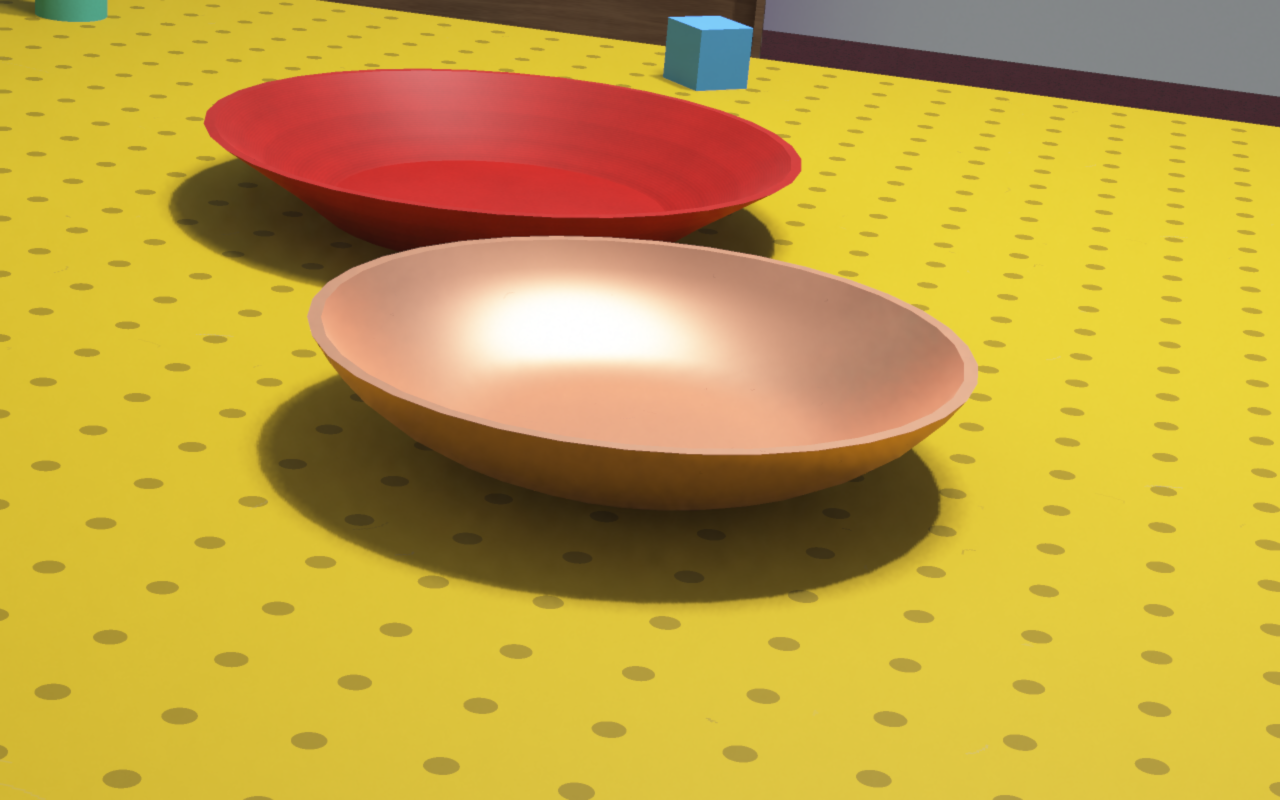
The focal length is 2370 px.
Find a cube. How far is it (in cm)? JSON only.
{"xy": [707, 53], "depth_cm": 88.7}
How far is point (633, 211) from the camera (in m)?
0.70
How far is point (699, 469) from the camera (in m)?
0.46
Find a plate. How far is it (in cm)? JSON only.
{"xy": [498, 155], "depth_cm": 74.9}
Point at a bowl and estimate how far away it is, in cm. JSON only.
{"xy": [640, 367], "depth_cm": 56.8}
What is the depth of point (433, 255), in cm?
56.5
